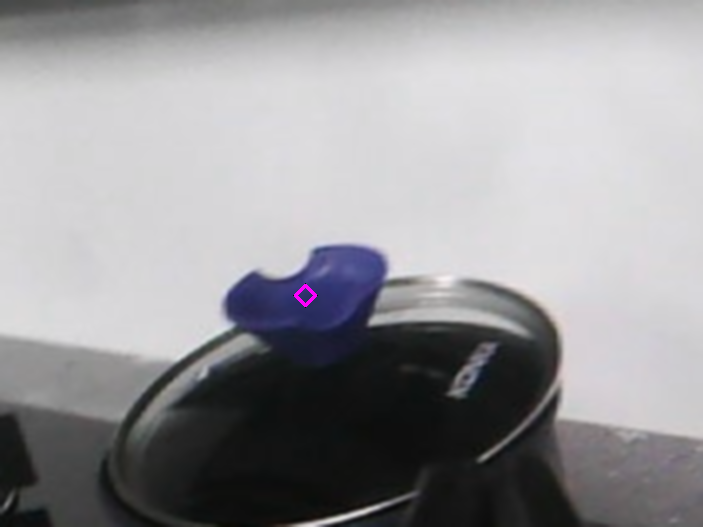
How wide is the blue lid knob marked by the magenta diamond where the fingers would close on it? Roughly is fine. about 55 millimeters
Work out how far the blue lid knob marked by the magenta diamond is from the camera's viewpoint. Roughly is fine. about 431 millimeters
